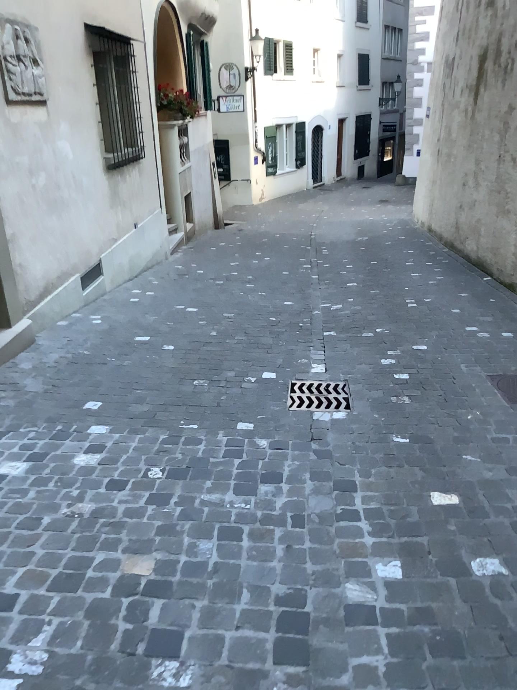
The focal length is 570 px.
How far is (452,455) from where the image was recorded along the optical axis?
2670mm

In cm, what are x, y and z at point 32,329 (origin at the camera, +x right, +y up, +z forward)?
(-190, 7, 486)

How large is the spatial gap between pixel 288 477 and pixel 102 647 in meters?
1.12

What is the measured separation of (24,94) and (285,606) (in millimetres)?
4350

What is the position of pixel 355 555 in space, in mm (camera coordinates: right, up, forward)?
(342, -759, 2006)

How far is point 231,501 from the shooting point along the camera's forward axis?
234cm

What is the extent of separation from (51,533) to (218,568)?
2.15ft

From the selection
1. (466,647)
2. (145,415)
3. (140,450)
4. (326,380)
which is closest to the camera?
(466,647)

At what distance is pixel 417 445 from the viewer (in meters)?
2.81

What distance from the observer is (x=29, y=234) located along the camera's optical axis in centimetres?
462

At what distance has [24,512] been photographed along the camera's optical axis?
2256 mm

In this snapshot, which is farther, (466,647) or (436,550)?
(436,550)

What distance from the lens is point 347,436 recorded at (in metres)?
2.94

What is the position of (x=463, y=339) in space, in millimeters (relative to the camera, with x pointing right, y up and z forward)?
(1577, -17, 4406)

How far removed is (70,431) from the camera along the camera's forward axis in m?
3.00

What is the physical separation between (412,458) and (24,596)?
1709 millimetres

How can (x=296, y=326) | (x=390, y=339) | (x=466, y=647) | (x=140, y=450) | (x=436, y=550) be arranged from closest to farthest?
(x=466, y=647) < (x=436, y=550) < (x=140, y=450) < (x=390, y=339) < (x=296, y=326)

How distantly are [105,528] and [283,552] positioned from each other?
671 mm

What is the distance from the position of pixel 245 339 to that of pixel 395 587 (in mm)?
2907

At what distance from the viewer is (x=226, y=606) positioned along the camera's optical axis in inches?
69.6

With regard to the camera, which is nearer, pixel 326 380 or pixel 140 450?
pixel 140 450

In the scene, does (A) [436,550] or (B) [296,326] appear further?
(B) [296,326]

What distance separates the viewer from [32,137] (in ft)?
15.3
